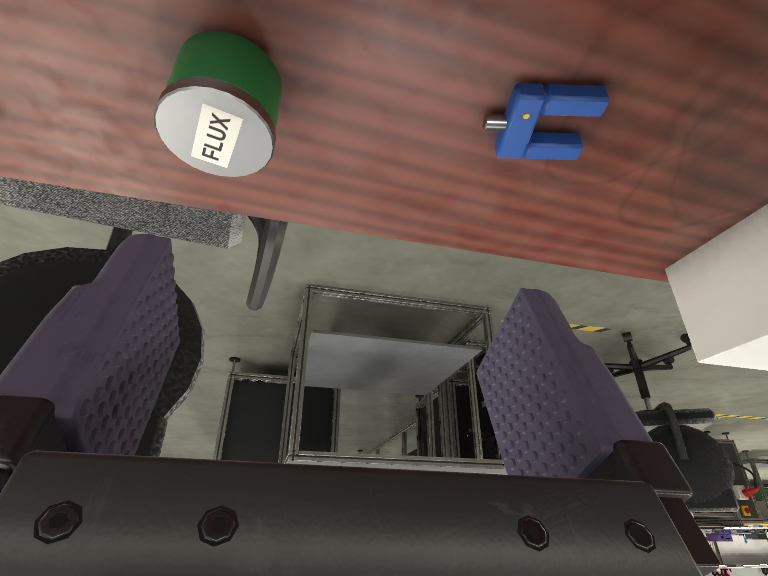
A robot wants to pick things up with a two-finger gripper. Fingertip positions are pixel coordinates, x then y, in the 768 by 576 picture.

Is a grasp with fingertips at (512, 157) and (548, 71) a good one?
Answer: Yes

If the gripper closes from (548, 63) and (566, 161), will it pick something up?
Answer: Yes

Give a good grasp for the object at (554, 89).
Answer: [[520, 160], [556, 68]]

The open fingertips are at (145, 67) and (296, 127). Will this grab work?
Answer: Yes

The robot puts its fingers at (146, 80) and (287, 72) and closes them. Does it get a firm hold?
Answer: Yes

